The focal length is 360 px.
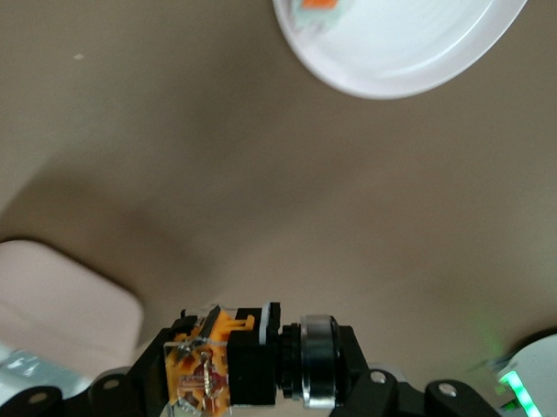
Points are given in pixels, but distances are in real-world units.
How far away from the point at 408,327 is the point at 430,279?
0.359 feet

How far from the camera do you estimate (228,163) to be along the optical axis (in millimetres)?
353

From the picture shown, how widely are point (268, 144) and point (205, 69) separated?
87 millimetres

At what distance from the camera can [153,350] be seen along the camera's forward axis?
13.3cm

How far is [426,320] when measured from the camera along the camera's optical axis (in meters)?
0.517

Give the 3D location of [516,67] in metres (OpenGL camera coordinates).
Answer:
(0.200, 0.119, -0.296)

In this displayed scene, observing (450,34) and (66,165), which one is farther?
(66,165)

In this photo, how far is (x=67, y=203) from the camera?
0.383 metres

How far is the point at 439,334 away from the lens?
0.539 metres

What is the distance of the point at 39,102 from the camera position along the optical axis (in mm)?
313

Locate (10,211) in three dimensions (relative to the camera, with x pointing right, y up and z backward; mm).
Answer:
(-295, -3, -388)

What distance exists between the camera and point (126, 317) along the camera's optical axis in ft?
1.433

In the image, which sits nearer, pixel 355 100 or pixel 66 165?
pixel 355 100

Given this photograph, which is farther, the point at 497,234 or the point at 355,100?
the point at 497,234

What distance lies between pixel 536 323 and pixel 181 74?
587mm

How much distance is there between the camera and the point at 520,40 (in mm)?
284

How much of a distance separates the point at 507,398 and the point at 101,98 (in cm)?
82.2

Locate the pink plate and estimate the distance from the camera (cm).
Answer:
[416, 44], 28.2 cm
